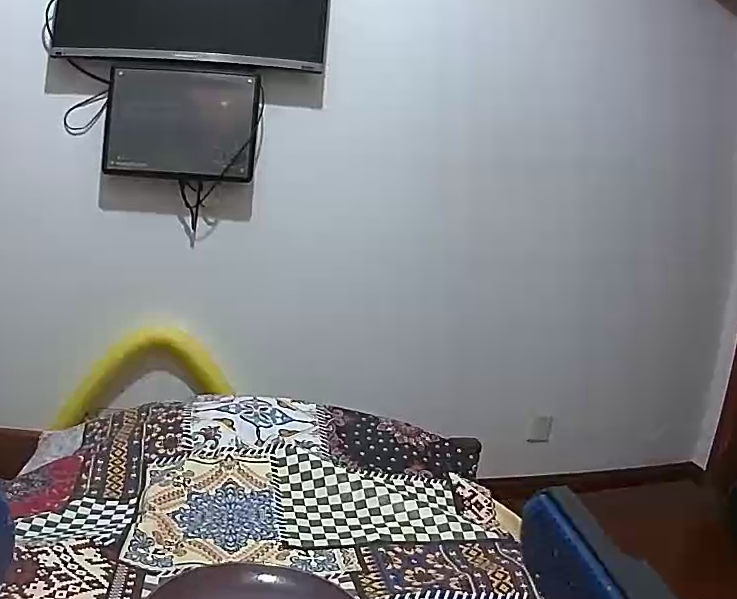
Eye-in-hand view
> depth from camera for the spot at [248, 108]
Report lengths in m. No need to be exact. Number only.
1.5
> depth from camera for the spot at [94, 496]
Report lengths in m. No need to be exact. Number only.
0.7
> depth from camera for the spot at [168, 155]
Report lengths in m. No need to be exact. Number only.
1.5
> depth from camera for the spot at [535, 284]
Report lengths in m. No need to be exact. Number only.
1.9
> depth from camera for the spot at [131, 320]
Report lengths in m. No need to be exact. Number only.
1.6
